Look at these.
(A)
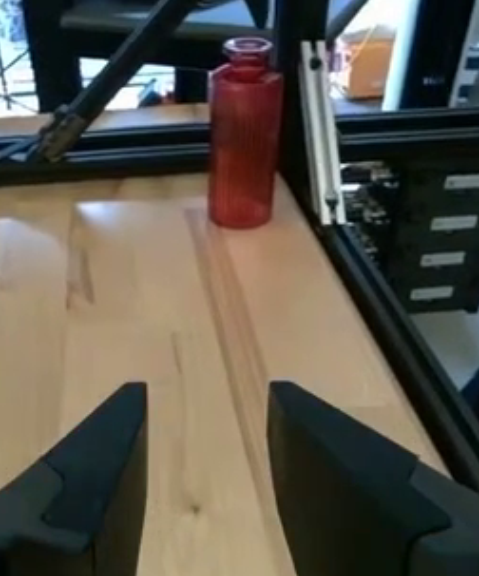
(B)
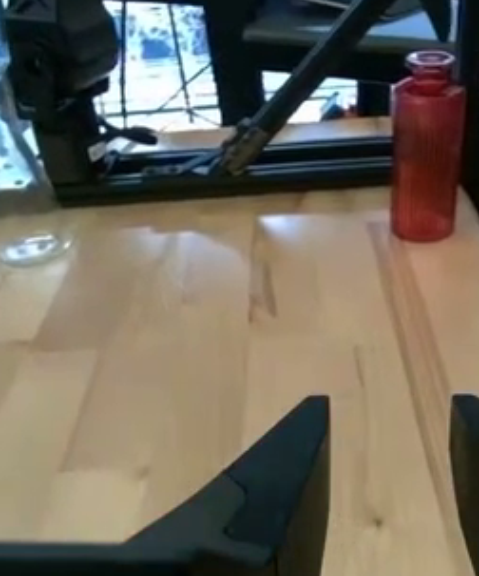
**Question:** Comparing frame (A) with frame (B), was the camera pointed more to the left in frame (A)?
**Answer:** No

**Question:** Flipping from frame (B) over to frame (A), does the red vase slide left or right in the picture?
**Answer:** Left

